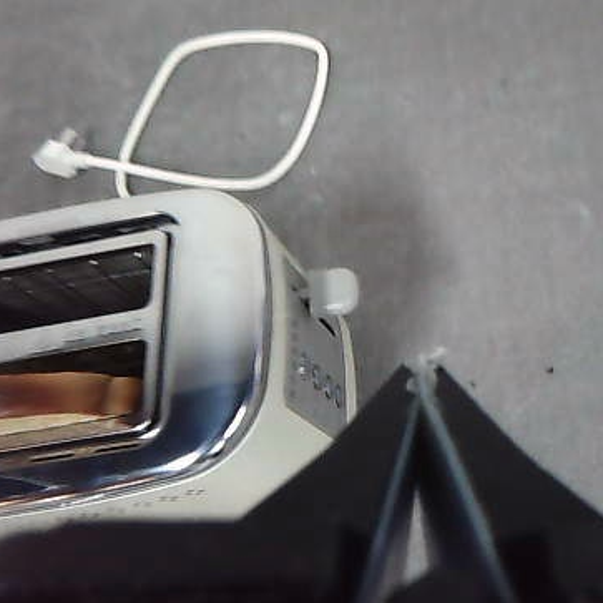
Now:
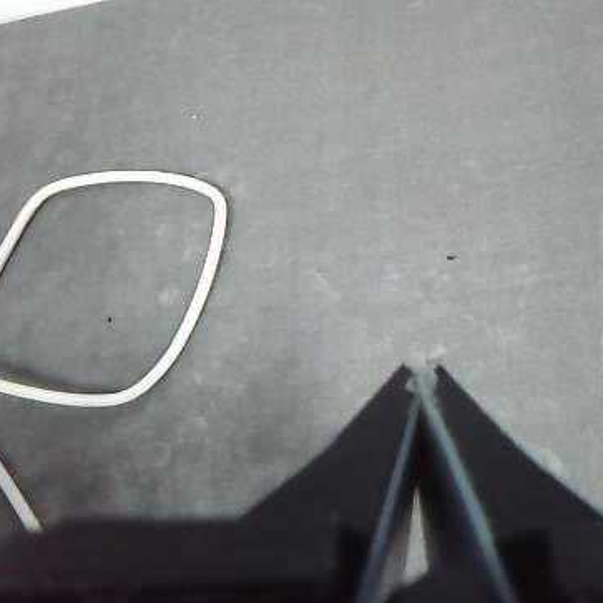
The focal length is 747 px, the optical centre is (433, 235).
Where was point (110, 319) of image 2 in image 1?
[242, 134]
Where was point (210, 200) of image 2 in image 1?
[314, 52]
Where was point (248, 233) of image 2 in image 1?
[345, 73]
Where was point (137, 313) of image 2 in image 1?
[262, 129]
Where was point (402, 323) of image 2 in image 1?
[467, 128]
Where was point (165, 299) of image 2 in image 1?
[283, 119]
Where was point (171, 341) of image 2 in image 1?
[291, 147]
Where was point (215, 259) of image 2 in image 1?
[321, 92]
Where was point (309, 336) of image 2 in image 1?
[397, 140]
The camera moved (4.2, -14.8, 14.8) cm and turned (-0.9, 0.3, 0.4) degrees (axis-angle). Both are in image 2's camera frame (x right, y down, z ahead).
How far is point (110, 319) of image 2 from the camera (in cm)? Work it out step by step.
Same point in image 1: (242, 134)
Lens distortion: small
With the camera's turn undone = (242, 134) rotated by (0.9, -0.3, -0.4) degrees = (237, 123)
Disparity in y = 123 - 319 = -196 px
Pixels from centre = 123 - 235 = -112 px
Depth = (focal length * move down - pixels from centre * move ahead) / disparity = (747 * (-14.8) - (-112) * 14.8) / (-196) = (-11055.6 - (-1657.6)) / (-196) = -9398 / (-196) = 47.9 cm
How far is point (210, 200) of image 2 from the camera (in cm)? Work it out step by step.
Same point in image 1: (314, 52)
Lens distortion: small
With the camera's turn undone = (314, 52) rotated by (0.9, -0.3, -0.4) degrees = (308, 40)
Disparity in y = 40 - 200 = -160 px
Pixels from centre = 40 - 235 = -195 px
Depth = (focal length * move down - pixels from centre * move ahead) / disparity = (747 * (-14.8) - (-195) * 14.8) / (-160) = (-11055.6 - (-2886)) / (-160) = -8169.6 / (-160) = 51.1 cm
